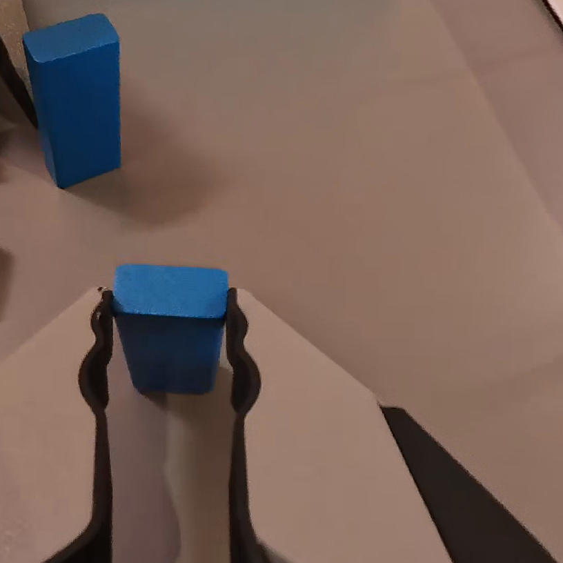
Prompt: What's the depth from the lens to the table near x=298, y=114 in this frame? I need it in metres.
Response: Roughly 0.276 m.

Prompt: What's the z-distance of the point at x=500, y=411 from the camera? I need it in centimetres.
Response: It's roughly 22.2 cm from the lens.

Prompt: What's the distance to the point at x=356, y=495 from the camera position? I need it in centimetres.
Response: Close to 7.8 cm.

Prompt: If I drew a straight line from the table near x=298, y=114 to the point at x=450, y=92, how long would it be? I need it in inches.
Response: Roughly 3.1 in.

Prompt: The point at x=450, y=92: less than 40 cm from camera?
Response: Yes.

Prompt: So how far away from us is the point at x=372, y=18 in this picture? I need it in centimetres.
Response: I'd estimate 32.2 cm.

